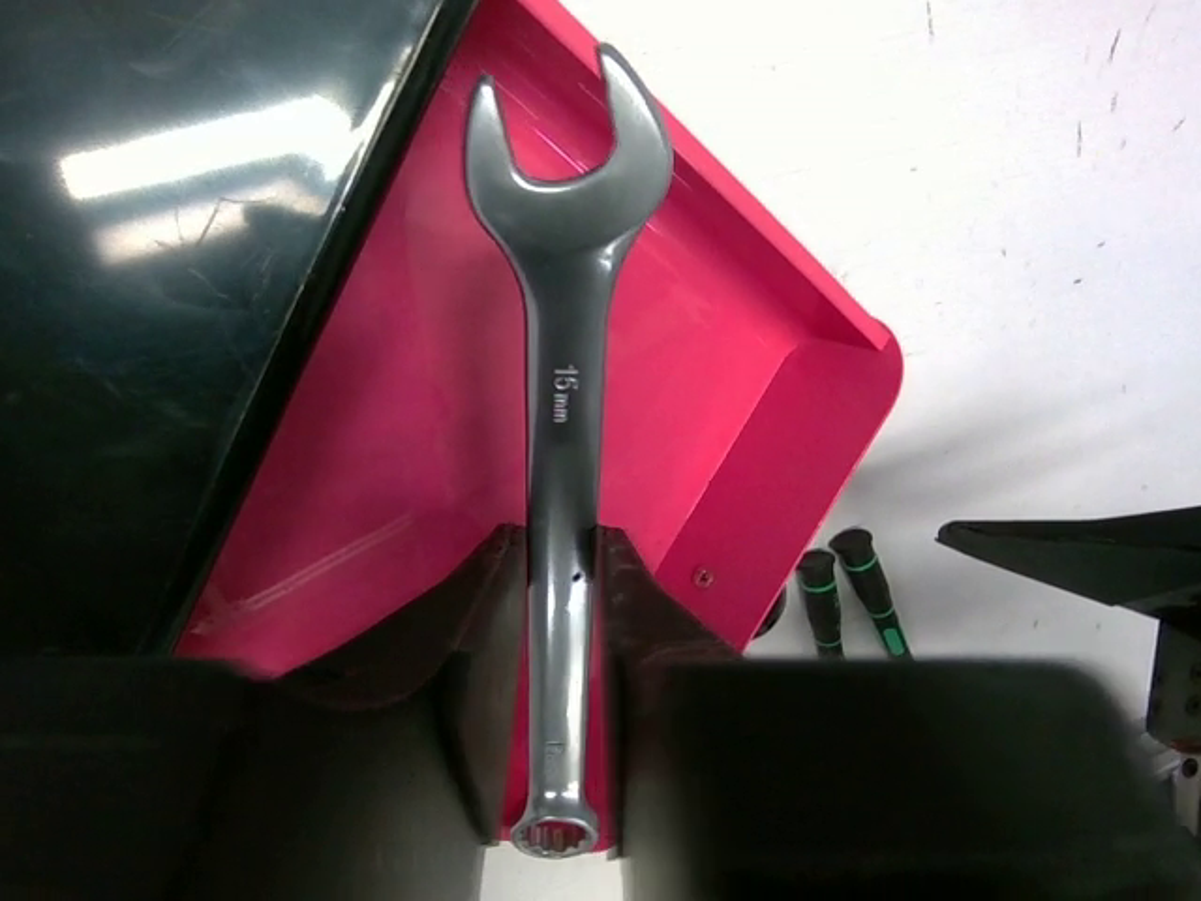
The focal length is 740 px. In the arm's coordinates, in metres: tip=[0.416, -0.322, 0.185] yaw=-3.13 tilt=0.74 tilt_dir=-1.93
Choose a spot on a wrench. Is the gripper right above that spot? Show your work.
Wrench: pixel (565, 235)
Going straight down, the gripper lands at: (559, 540)
Offset right in the picture ≈ -0.003 m
Offset up in the picture ≈ 0.057 m
Picture right, in the arm's axes = (cos(yaw), sin(yaw)) = (cos(-3.13), sin(-3.13)) = (-1.000, -0.012)
Picture up, in the arm's axes = (-sin(yaw), cos(yaw)) = (0.012, -1.000)
Move = offset right × picture right + offset up × picture up = -0.003 × (-1.000, -0.012) + 0.057 × (0.012, -1.000) = (0.004, -0.057) m
Target = tip + move = (0.416, -0.322) + (0.004, -0.057) = (0.420, -0.379) m
Length of the move = √(0.004² + (-0.057)²) = 0.057 m
Lined up (within 0.02 m)? 0.057 ≥ 0.02, so no
